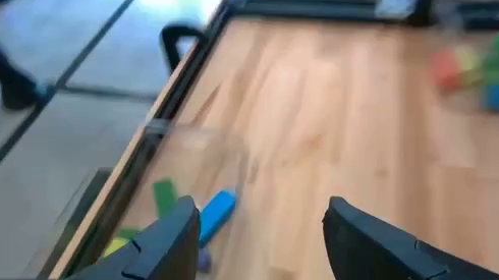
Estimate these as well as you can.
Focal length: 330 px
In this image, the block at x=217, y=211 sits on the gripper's left.
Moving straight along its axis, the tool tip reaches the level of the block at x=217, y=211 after 24.2 cm.
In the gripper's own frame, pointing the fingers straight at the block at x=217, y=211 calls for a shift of 2.6 cm left and 13.3 cm down.
